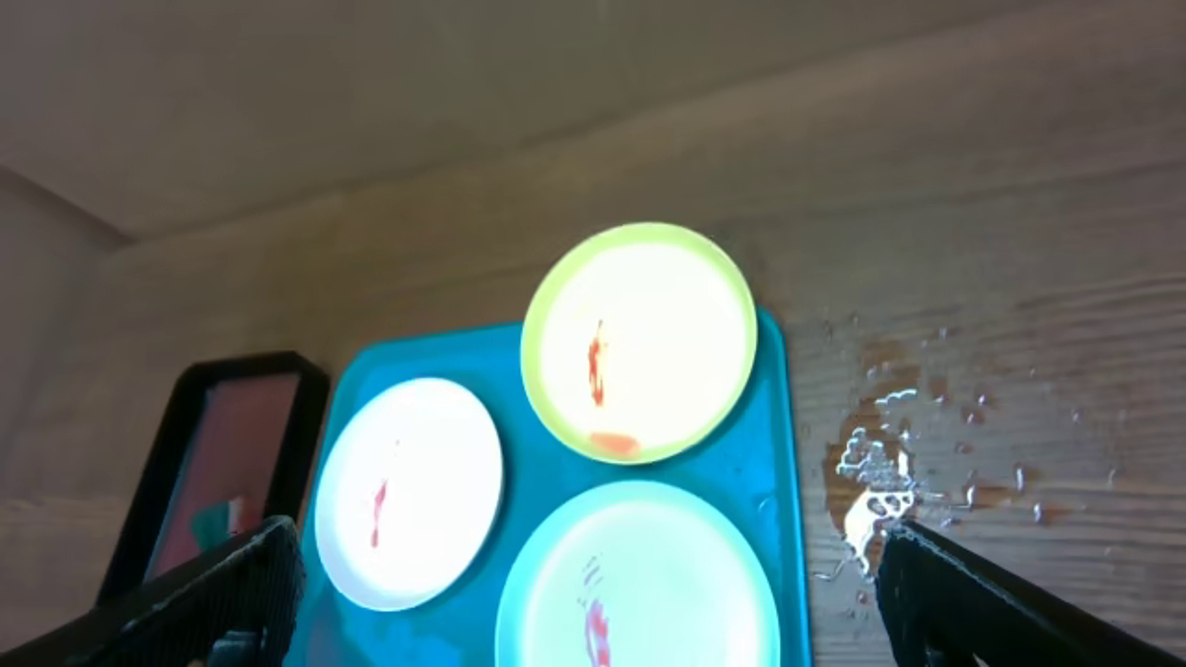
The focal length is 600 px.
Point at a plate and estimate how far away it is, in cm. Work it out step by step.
Pixel: (410, 488)
Edge pixels: (354, 602), (461, 387)
Span in the image = sqrt((461 - 354)^2 + (602 - 387)^2) = 240 px
Actual span ≈ 18.9 cm
Distance = focal length * actual span / span in the image = 600 * 18.9 / 240 = 47.2 cm
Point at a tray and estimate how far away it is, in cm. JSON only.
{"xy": [738, 471], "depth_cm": 41.2}
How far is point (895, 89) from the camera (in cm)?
49.4
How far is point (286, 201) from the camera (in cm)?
77.9
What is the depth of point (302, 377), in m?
0.585
